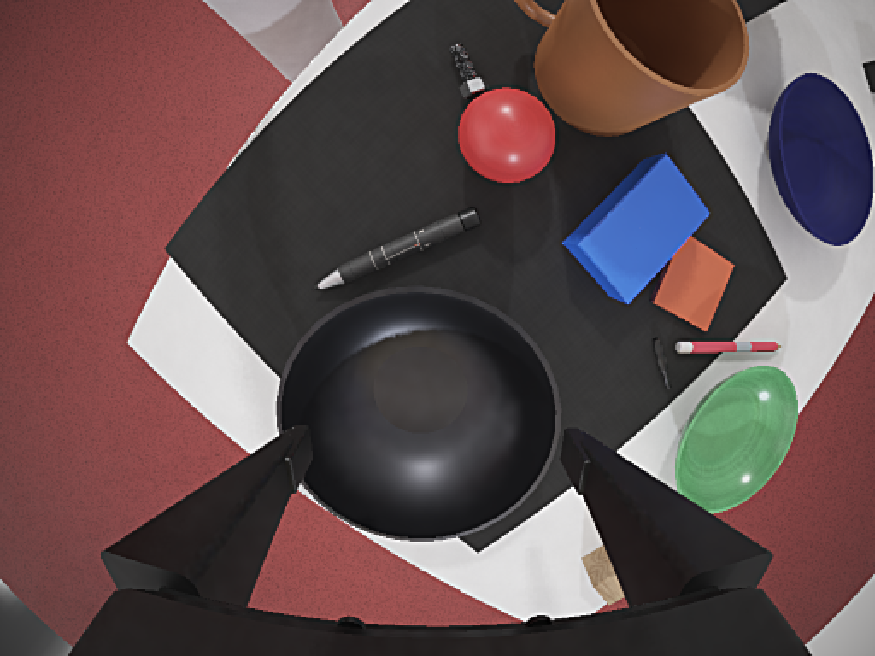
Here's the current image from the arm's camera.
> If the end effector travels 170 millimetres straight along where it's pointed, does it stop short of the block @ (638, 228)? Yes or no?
no
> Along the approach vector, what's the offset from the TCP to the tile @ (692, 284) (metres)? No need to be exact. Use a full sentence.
Along where the gripper points, the separation between its tips and the tile @ (692, 284) is 0.12 metres.
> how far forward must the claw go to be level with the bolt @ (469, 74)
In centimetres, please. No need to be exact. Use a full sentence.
Along the tool axis, the bolt @ (469, 74) sits beyond the tool tip by 12 centimetres.
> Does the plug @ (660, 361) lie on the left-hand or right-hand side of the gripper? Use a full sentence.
Aligning the TCP with the plug @ (660, 361) requires a shift to the right.
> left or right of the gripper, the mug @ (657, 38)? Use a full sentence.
To center on the mug @ (657, 38), the arm must translate right.
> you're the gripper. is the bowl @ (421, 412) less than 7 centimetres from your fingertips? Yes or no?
no
